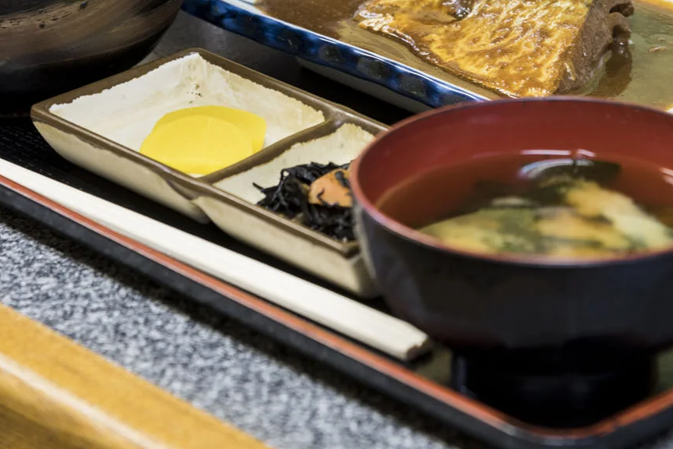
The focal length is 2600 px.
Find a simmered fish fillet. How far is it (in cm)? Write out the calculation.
Pixel: (511, 12)
Opposite edges: (357, 19), (630, 7)
Span in pixels = sqrt((630 - 357)^2 + (19 - 7)^2) = 273 px
True span ≈ 9.0 cm
Depth = focal length * true span / span in pixels = 2600 * 9.0 / 273 = 85.7 cm
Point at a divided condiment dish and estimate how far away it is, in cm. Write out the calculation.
Pixel: (230, 189)
Opposite edges: (37, 104), (357, 245)
Span in pixels = sqrt((357 - 37)^2 + (245 - 104)^2) = 350 px
True span ≈ 10.7 cm
Depth = focal length * true span / span in pixels = 2600 * 10.7 / 350 = 79.5 cm
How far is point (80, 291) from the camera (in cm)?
77.8
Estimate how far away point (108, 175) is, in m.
0.801
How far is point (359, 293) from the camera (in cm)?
75.0
